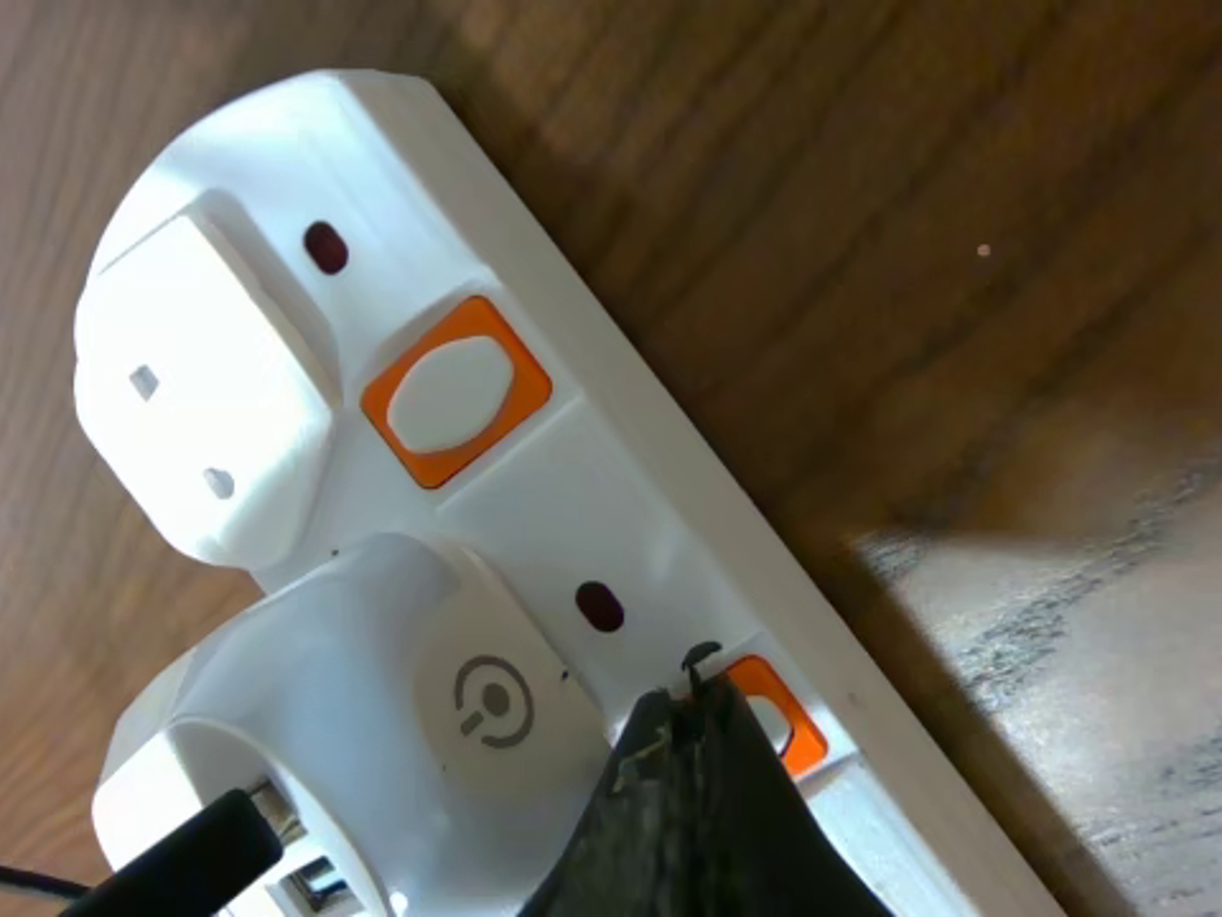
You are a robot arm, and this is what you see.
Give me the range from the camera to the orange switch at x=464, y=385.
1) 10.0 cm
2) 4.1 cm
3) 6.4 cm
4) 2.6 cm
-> 1
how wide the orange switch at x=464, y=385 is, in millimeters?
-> 15 mm
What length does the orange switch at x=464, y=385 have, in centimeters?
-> 2.1 cm
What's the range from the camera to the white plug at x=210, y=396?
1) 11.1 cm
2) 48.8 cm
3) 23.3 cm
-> 1
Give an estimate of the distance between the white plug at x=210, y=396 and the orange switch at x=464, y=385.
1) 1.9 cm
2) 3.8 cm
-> 2
